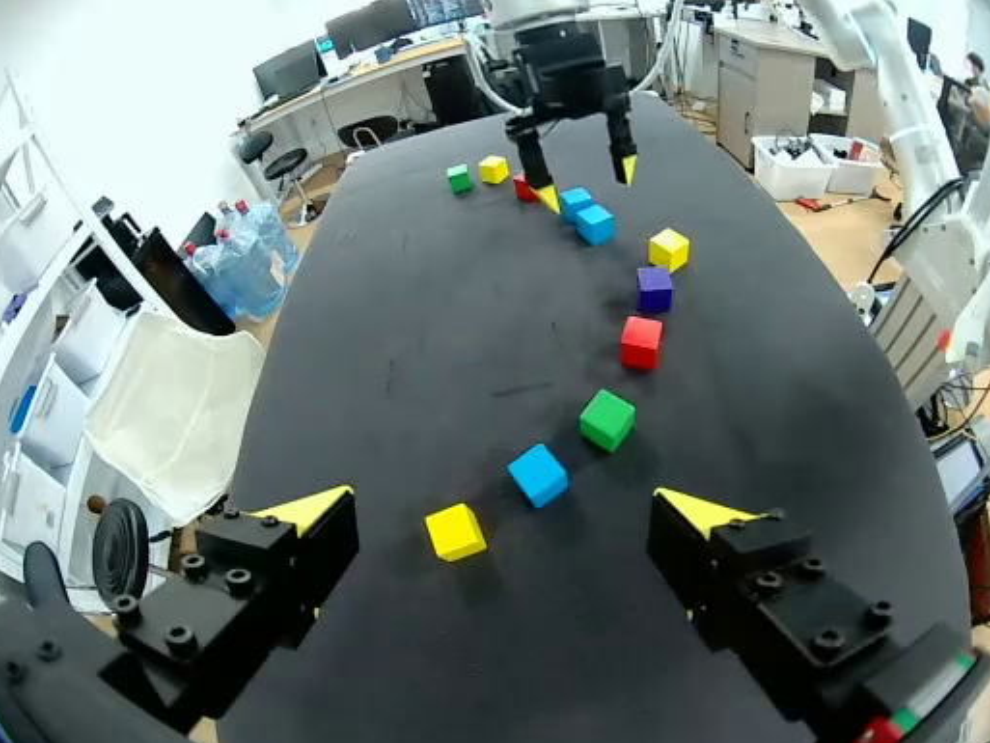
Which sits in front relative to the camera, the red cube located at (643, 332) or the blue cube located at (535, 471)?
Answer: The nearer one is the blue cube.
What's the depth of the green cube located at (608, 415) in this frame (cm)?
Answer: 28.3 centimeters from the camera.
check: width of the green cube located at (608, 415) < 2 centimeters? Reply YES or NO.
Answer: NO
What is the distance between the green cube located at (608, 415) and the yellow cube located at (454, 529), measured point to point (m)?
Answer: About 0.135 meters.
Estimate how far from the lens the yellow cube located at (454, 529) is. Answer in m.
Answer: I'd say 0.253 meters.
